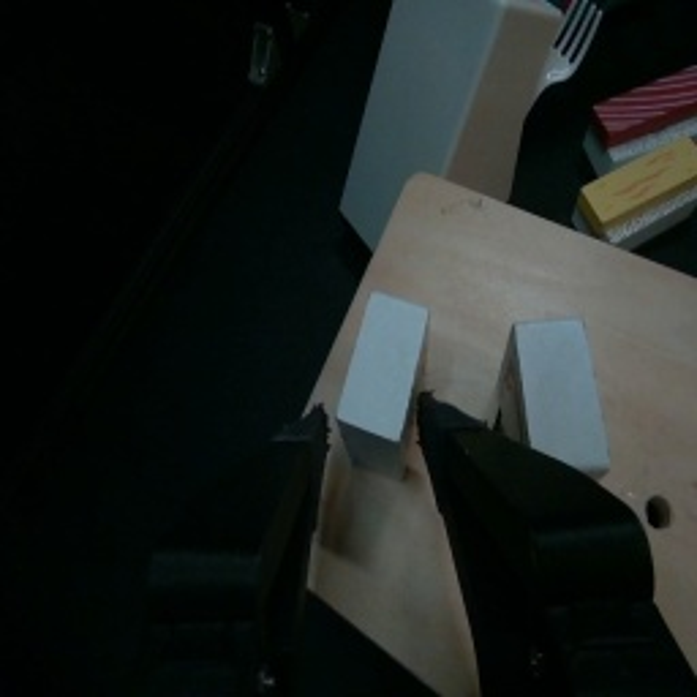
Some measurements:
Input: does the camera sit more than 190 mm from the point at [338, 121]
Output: Yes.
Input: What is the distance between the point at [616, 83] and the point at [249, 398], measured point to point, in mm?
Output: Approximately 322 mm.
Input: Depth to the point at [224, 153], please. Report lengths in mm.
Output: It's about 339 mm away.
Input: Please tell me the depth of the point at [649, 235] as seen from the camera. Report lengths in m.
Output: That's 0.266 m.
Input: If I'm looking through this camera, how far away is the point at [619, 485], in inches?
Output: Close to 5.5 in.
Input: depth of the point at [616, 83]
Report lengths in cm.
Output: It's about 31.8 cm away.
